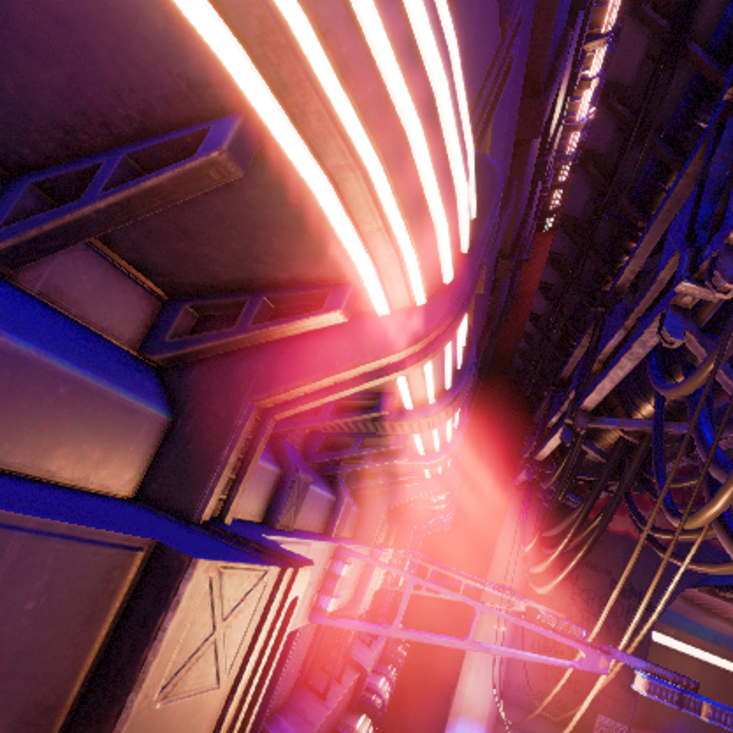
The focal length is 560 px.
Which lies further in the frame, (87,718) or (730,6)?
(730,6)

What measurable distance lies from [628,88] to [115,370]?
880 centimetres

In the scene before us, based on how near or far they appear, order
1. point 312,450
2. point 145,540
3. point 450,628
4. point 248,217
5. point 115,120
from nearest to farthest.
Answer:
point 115,120 < point 145,540 < point 248,217 < point 312,450 < point 450,628

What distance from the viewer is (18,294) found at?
171 cm

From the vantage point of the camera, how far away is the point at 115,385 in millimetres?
1938

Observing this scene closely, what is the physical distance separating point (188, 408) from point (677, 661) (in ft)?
187

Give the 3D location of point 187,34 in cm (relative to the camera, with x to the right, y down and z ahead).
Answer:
(-36, -68, 117)

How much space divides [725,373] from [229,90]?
5723 mm

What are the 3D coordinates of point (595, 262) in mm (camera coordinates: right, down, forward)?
(4676, -2119, 11104)

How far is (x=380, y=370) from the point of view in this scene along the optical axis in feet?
8.06

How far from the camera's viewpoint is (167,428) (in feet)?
7.39

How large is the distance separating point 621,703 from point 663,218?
1629 centimetres

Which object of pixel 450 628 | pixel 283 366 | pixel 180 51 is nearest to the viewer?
pixel 180 51

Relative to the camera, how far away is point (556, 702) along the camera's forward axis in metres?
17.3

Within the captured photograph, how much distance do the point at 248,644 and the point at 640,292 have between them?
7128 mm

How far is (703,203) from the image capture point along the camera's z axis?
5.11 meters

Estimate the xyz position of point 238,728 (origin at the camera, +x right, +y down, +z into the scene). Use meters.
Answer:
(-0.42, 1.21, 1.95)

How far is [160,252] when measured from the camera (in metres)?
1.94

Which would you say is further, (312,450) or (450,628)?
(450,628)

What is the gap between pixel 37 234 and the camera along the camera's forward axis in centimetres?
149

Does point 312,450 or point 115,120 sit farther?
point 312,450

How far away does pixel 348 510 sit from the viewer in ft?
18.7

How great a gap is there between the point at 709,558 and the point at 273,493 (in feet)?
63.3
